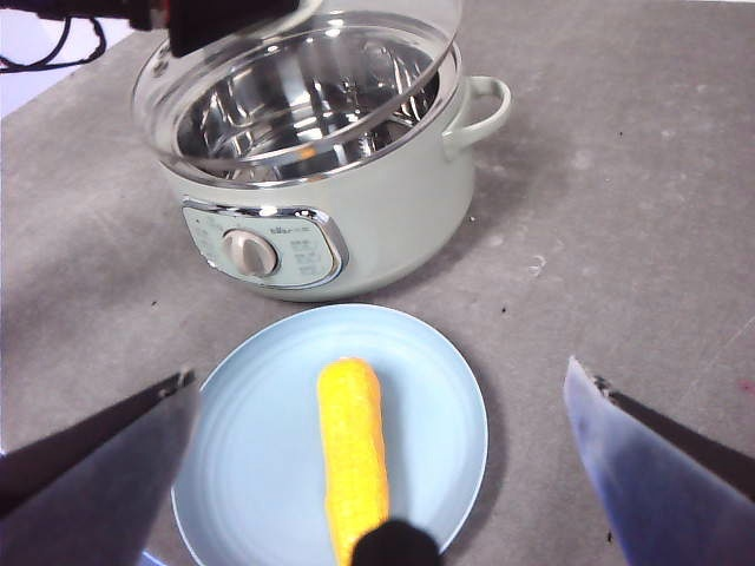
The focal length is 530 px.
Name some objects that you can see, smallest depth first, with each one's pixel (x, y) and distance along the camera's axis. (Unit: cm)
- yellow corn cob: [348, 389]; 33.3 cm
- light blue plate: [249, 488]; 34.1 cm
- white electric pot: [366, 226]; 36.1 cm

